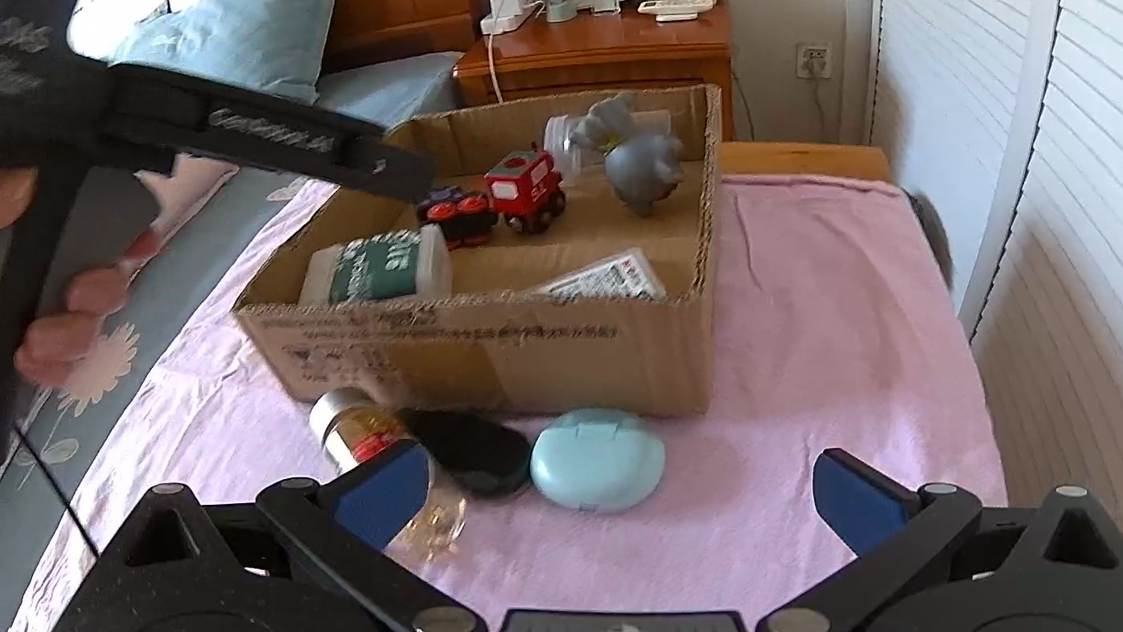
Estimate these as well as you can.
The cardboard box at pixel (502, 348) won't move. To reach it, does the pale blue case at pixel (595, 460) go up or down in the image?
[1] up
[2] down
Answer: [1]
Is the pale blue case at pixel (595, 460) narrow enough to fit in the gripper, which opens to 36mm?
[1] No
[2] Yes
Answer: [1]
